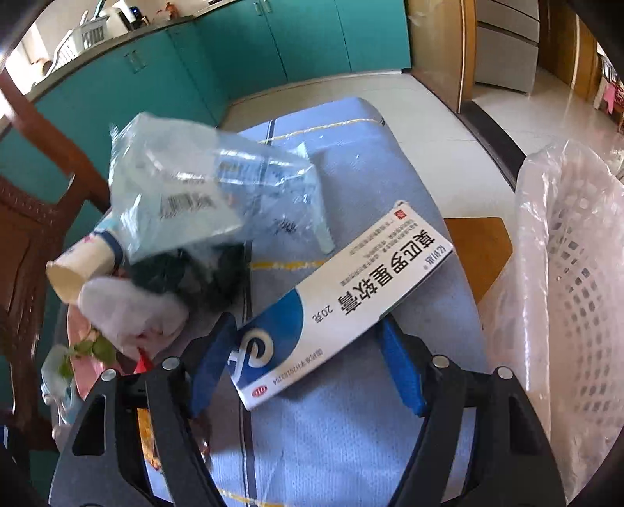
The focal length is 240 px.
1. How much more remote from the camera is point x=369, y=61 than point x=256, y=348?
107.8 centimetres
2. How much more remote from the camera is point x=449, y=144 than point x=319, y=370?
69.3 centimetres
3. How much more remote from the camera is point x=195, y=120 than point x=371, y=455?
90.1 centimetres
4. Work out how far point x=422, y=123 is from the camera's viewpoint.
90.5 centimetres
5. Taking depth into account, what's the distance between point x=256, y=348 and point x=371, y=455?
8.1 centimetres
